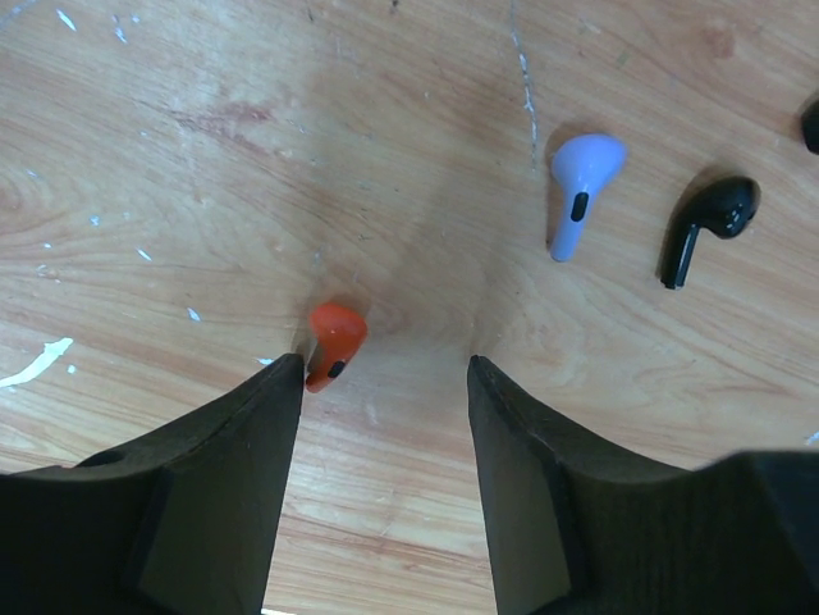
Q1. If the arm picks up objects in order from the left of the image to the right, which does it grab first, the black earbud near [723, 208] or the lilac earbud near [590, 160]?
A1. the lilac earbud

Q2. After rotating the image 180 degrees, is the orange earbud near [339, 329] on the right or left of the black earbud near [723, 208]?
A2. right

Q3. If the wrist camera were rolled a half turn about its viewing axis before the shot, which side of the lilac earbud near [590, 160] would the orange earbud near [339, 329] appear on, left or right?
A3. right

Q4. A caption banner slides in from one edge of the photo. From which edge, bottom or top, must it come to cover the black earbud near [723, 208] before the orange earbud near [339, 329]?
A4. top

